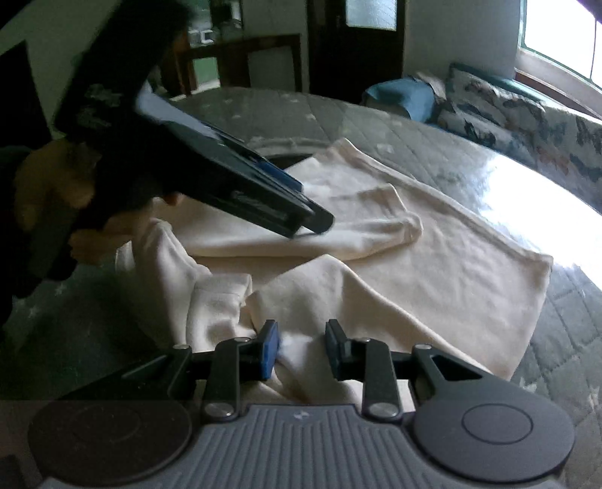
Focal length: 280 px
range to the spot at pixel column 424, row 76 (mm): 1270
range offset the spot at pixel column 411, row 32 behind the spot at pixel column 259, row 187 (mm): 1184
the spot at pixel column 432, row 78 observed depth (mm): 1286
